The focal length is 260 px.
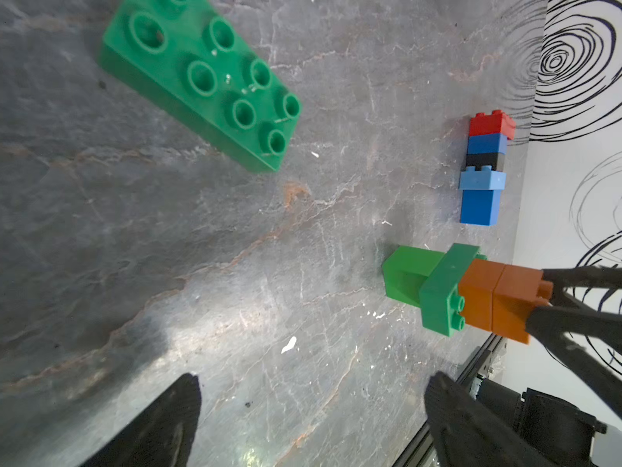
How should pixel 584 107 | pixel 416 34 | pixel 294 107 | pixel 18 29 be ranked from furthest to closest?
pixel 584 107
pixel 416 34
pixel 294 107
pixel 18 29

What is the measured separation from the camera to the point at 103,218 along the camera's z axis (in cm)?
8.8

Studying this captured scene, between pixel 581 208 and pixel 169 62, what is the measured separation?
75.2 centimetres

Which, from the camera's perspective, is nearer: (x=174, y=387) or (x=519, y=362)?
(x=174, y=387)

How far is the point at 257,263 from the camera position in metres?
0.132

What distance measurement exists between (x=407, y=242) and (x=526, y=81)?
1.514 ft

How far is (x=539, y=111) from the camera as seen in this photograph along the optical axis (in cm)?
57.1

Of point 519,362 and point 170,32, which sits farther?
point 519,362

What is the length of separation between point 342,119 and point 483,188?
0.214 metres

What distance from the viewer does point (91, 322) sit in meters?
0.089

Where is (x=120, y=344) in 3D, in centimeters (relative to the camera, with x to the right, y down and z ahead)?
(-7.0, 3.8, 9.6)

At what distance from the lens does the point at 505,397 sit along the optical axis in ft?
1.299

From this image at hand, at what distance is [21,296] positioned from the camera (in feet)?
0.253

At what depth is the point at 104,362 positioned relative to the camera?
0.093m

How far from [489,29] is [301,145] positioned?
1.078 ft

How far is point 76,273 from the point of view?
8.5 cm

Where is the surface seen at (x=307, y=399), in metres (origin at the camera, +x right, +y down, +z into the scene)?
(-0.002, 0.102, 0.170)

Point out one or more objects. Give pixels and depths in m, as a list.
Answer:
- big oblong green brick (203, 76): 0.085 m
